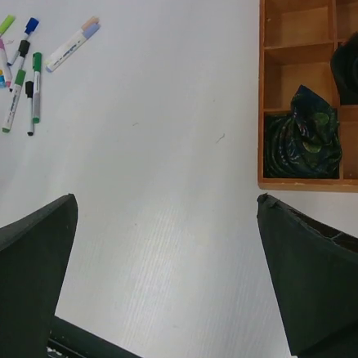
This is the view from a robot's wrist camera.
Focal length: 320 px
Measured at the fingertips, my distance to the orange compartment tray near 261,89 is 0.285 m.
